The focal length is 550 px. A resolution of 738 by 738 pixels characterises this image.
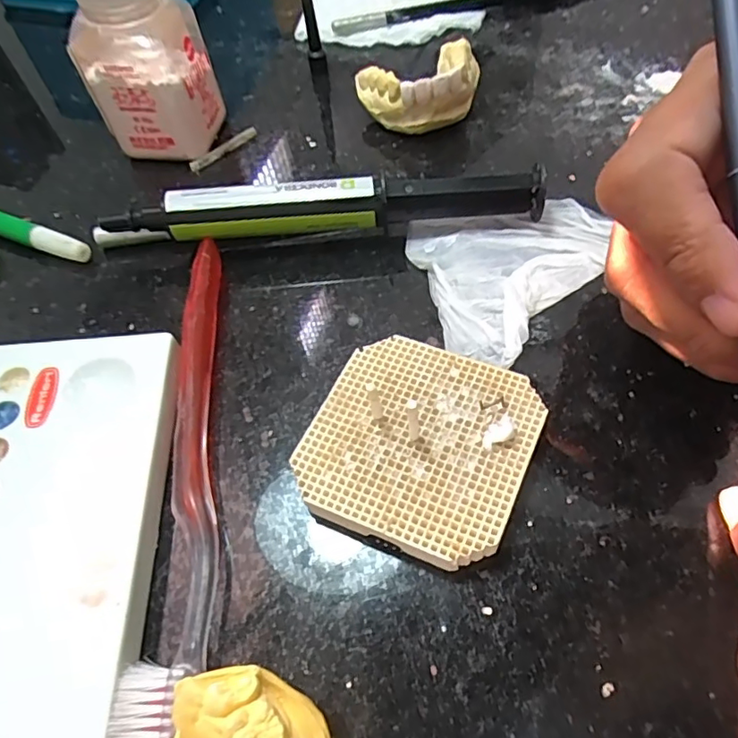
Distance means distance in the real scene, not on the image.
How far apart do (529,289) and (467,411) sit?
62 millimetres

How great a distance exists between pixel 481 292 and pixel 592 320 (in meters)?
0.041

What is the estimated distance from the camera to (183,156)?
0.877ft

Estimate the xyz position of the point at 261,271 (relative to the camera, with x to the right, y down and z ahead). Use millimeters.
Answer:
(-41, -36, 228)

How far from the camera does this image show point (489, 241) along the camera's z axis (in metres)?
0.224

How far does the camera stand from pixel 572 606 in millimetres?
138

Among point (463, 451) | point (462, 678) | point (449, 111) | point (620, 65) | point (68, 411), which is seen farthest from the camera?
point (620, 65)

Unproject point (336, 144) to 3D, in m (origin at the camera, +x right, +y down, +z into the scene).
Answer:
(-0.013, -0.098, 0.270)

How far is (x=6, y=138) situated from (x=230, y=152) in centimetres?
27.2

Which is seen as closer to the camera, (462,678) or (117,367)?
(462,678)

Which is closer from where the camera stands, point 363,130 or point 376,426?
point 376,426

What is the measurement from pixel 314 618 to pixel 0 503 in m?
0.099

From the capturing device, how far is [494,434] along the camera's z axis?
0.160 metres

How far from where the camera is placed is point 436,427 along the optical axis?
0.166m

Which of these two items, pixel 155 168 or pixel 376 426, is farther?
pixel 155 168

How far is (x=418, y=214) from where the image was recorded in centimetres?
22.1

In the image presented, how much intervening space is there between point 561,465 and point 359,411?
0.065m

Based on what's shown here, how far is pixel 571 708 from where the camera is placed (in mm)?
123

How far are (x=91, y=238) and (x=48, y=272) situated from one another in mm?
22

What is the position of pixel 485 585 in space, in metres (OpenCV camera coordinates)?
(0.033, 0.061, 0.144)

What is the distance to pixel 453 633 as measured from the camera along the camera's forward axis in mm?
137

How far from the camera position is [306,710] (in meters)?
0.113

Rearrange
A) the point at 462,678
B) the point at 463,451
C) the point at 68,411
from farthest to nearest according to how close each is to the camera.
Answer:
the point at 68,411
the point at 463,451
the point at 462,678
